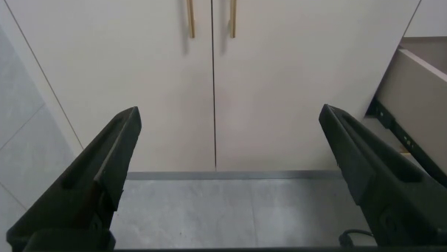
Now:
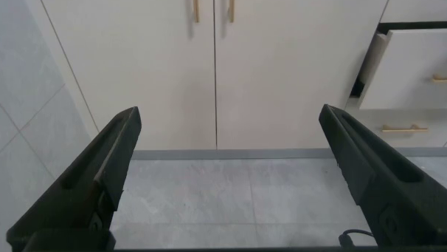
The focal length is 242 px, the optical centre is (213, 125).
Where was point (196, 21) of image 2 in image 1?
[192, 37]
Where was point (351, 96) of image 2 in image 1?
[368, 115]
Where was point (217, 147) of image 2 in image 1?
[217, 169]
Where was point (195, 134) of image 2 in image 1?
[191, 156]
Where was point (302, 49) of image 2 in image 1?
[313, 66]
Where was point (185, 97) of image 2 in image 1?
[180, 117]
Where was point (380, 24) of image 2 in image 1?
[403, 38]
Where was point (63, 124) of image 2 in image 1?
[43, 149]
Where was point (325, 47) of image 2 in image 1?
[340, 64]
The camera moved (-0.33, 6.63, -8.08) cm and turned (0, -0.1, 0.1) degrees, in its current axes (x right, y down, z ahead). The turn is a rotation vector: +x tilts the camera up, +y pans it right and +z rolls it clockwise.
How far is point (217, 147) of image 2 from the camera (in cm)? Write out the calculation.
Match in image 1: (217, 169)
Lens distortion: small
With the camera's turn undone = (217, 169) rotated by (0, 0.1, -0.1) degrees = (217, 169)
Shift in y = 169 - 147 = 22 px
Pixels from centre = 169 - 125 = 44 px
Depth = (focal length × move down - pixels from centre × move ahead) / shift = (242 × 6.63 - 44 × (-8.08)) / 22 = (1604.46 - (-355.52)) / 22 = 1959.98 / 22 = 89.1 cm
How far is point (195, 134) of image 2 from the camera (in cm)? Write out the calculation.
Match in image 1: (191, 156)
Lens distortion: small
With the camera's turn undone = (191, 156) rotated by (0, 0.1, -0.1) degrees = (191, 156)
Shift in y = 156 - 134 = 22 px
Pixels from centre = 156 - 125 = 31 px
Depth = (focal length × move down - pixels from centre × move ahead) / shift = (242 × 6.63 - 31 × (-8.08)) / 22 = (1604.46 - (-250.48)) / 22 = 1854.94 / 22 = 84.3 cm
